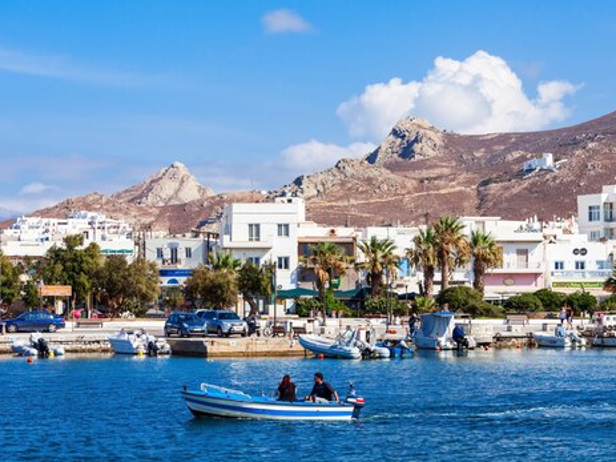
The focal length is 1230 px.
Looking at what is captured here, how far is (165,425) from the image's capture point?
1884 inches

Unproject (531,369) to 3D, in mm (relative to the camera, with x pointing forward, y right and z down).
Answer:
(71845, 13096, 8109)

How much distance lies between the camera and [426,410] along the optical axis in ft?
170

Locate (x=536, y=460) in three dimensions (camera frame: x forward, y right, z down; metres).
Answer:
(40.49, 7.56, 7.56)

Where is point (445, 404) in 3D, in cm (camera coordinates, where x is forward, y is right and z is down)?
(5412, 605, 763)

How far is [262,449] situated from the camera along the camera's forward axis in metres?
42.6

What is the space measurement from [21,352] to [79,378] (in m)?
14.7

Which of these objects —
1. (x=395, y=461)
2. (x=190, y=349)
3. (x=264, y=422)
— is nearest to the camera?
(x=395, y=461)

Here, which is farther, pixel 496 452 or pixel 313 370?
pixel 313 370

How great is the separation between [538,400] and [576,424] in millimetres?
7222

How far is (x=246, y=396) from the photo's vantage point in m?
48.3

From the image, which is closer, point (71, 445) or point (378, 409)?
point (71, 445)

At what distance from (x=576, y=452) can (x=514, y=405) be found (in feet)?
38.8

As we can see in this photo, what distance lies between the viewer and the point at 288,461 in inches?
1584

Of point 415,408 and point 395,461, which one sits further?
point 415,408

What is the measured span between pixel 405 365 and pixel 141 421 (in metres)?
28.1

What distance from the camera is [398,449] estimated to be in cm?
4267

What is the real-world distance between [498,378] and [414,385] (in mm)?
6259

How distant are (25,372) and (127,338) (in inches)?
465

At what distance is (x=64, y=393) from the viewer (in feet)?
191

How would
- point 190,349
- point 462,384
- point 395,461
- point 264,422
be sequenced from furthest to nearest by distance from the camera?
1. point 190,349
2. point 462,384
3. point 264,422
4. point 395,461

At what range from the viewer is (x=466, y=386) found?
61366mm

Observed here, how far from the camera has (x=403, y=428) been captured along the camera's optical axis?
156ft
